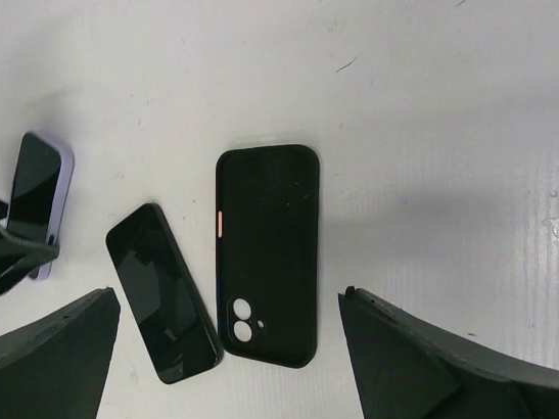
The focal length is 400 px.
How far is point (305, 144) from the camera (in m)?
0.261
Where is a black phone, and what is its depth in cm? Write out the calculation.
Position in the image: (167, 306)
Opposite edges: (131, 215), (194, 374)
Apparent size = √((194 - 131)² + (374 - 215)²) = 171 px
True size ≈ 14.4 cm
Depth = focal length × true size / apparent size = 400 × 14.4 / 171 = 33.7 cm
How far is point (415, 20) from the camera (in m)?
0.220
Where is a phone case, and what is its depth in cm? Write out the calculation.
Position in the image: (267, 184)
Opposite edges: (268, 147), (268, 361)
Apparent size = 361 - 147 = 214 px
True size ≈ 15.1 cm
Depth = focal length × true size / apparent size = 400 × 15.1 / 214 = 28.2 cm
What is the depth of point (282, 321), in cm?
27.9
